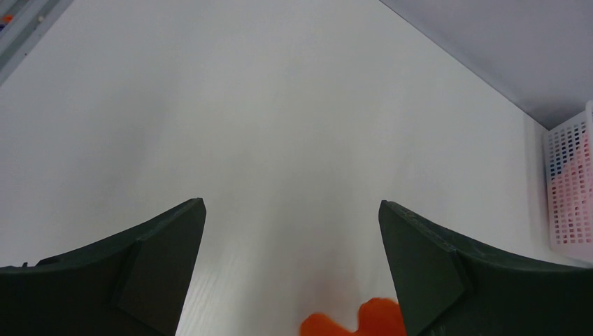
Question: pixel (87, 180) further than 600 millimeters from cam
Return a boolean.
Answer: False

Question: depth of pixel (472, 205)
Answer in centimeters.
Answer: 54.6 centimeters.

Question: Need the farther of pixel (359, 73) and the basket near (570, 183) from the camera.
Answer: The basket near (570, 183).

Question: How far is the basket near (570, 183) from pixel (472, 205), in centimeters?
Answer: 24.9 centimeters.

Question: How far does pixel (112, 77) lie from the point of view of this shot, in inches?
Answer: 13.5 inches.

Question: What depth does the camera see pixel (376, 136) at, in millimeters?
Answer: 486 millimeters.

